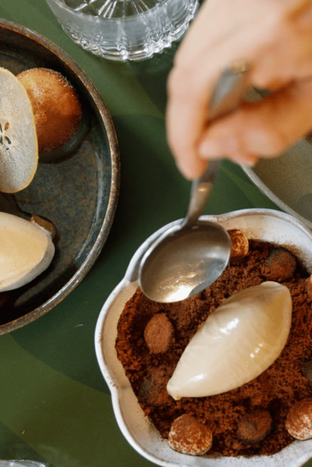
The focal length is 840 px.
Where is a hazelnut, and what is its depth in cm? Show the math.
Location: (190, 436)
Edges: (171, 426), (210, 447)
Apparent size = sqrt((210 - 171)^2 + (447 - 426)^2) = 44 px
True size: about 1.9 cm
Distance = focal length * true size / apparent size = 840 * 1.9 / 44 = 36.3 cm
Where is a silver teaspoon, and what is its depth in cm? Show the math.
Location: (193, 236)
Edges: (170, 301), (243, 62)
Apparent size = sqrt((243 - 170)^2 + (301 - 62)^2) = 250 px
True size: about 10.7 cm
Distance = focal length * true size / apparent size = 840 * 10.7 / 250 = 36.0 cm
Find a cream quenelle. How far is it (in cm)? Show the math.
Location: (234, 342)
Edges: (174, 398), (288, 292)
Apparent size = sqrt((288 - 174)^2 + (398 - 292)^2) = 156 px
True size: about 6.7 cm
Distance = focal length * true size / apparent size = 840 * 6.7 / 156 = 36.1 cm
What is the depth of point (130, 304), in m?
0.378
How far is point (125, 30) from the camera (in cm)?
38.6
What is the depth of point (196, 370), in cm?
36.0
